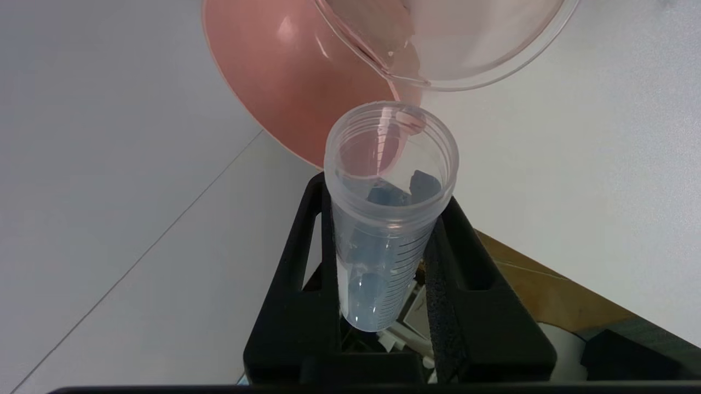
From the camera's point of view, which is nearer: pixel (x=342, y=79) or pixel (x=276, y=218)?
Checking pixel (x=342, y=79) against pixel (x=276, y=218), the one with less depth is pixel (x=342, y=79).
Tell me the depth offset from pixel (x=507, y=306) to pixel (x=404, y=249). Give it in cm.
In this image, pixel (x=404, y=249) is behind pixel (x=507, y=306) by roughly 3.1 cm.
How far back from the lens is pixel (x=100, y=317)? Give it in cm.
The scene depth at pixel (x=100, y=317) is 34.7 cm.
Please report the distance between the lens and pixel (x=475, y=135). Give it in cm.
From where the picture was taken, pixel (x=475, y=135) is about 27.0 cm away.
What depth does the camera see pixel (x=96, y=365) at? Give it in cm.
Along the camera's viewing axis, pixel (x=96, y=365) is 36.1 cm out.
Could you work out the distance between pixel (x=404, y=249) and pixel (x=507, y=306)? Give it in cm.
Taking depth into account, pixel (x=404, y=249) and pixel (x=507, y=306) are 3.6 cm apart.
